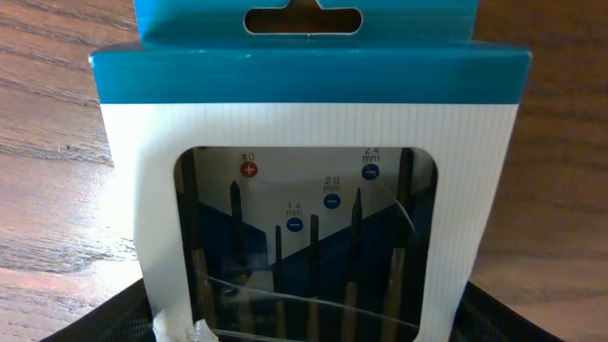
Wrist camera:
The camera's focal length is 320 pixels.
[request] Tell me the distance between the camera and the point at (222, 296). Answer in mm. Format: JSON
[reply] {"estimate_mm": 77}
[request] Tell me the distance between the camera and the point at (7, 183). Answer in mm. Format: JSON
[reply] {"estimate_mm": 87}
[request] Tell me the distance between the camera and the point at (398, 134). Answer in mm. Format: JSON
[reply] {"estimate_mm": 57}
